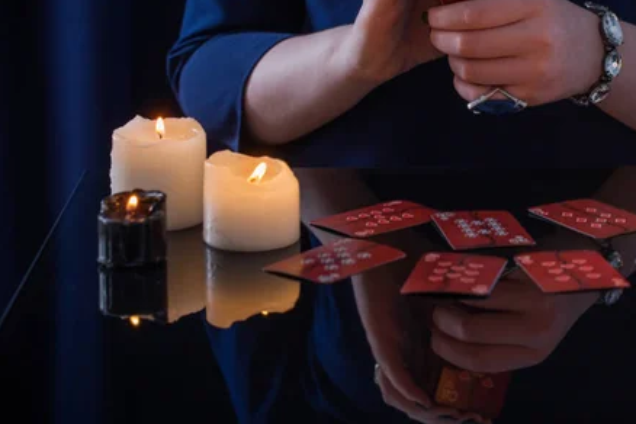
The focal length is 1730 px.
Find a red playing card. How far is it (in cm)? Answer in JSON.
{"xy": [336, 260], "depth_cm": 119.4}
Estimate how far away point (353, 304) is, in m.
1.126
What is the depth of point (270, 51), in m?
1.637
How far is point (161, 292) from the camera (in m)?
1.154
